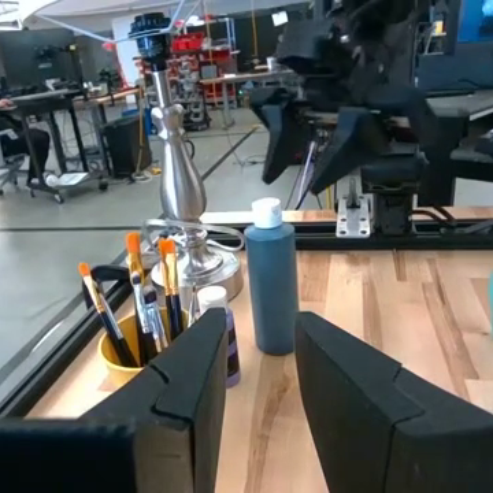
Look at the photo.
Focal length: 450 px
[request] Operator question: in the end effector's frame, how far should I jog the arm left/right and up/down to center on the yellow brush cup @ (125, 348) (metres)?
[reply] left 0.087, down 0.139
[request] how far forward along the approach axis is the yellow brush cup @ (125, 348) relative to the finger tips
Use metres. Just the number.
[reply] 0.210
